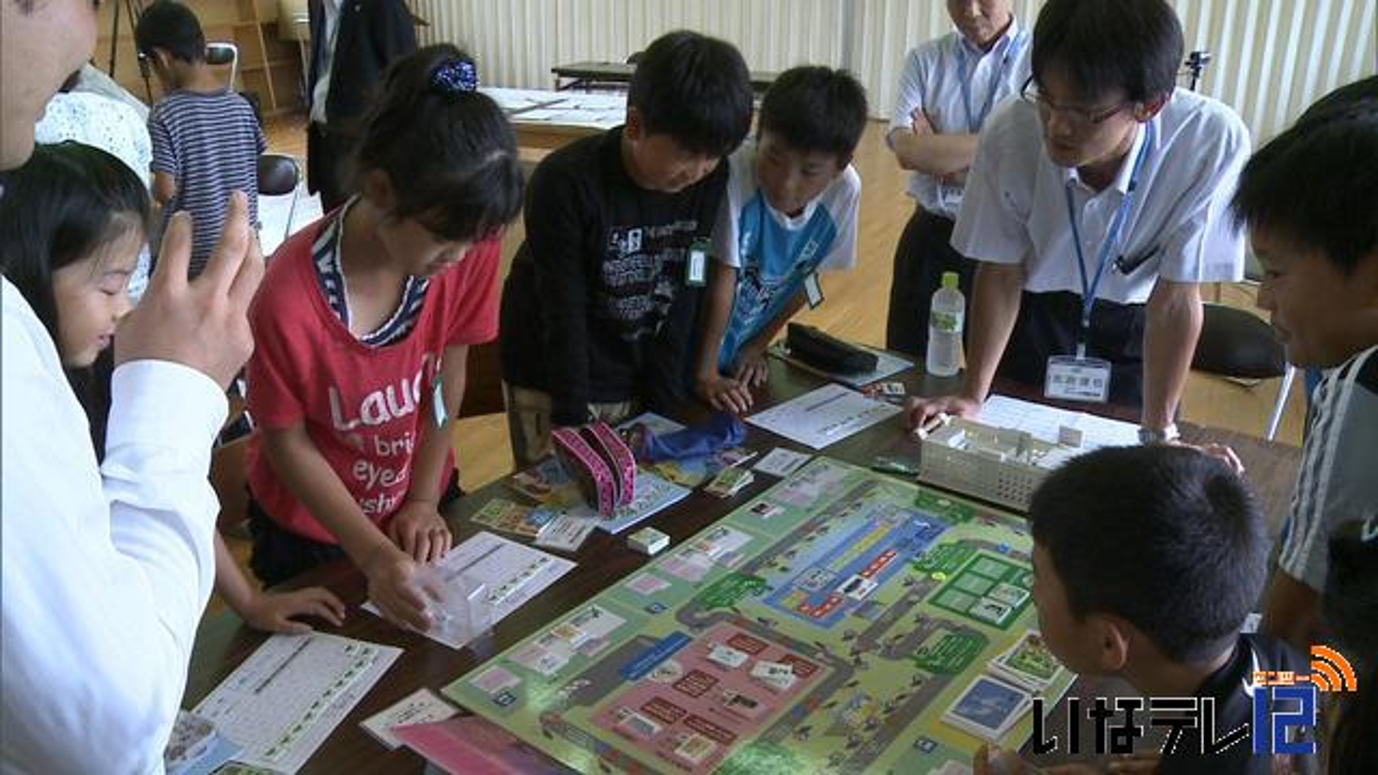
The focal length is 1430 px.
The document on table @ (496, 575) or the plastic water bottle @ (946, 328): which one's larger?
The document on table, by longest dimension.

The lanyard @ (1107, 240) or the eyeglasses @ (1066, 110): which one's larger?
The lanyard, by longest dimension.

Can you tell whether the plastic water bottle @ (946, 328) is broader than 15 cm? Answer yes or no.
No

Which has more distance from the camera: the white basket @ (989, 461) or the plastic water bottle @ (946, 328)?
The more distant is the plastic water bottle.

Work out which of the black bag @ (827, 351) and the document on table @ (496, 575) is closer to the camera.
The document on table is nearer.

